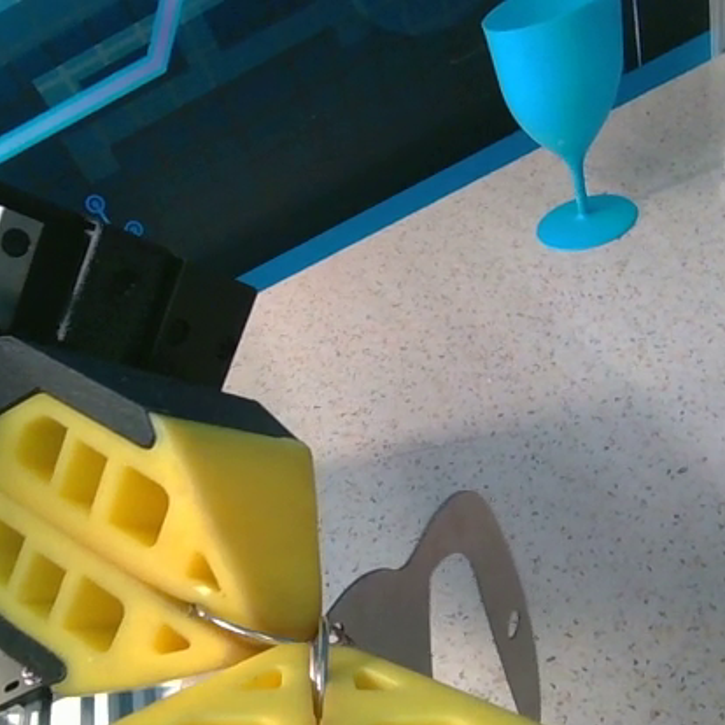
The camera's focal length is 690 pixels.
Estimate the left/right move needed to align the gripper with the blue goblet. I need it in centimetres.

About 14.7 cm to the right.

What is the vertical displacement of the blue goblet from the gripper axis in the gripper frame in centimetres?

9.7 cm up relative to the gripper axis.

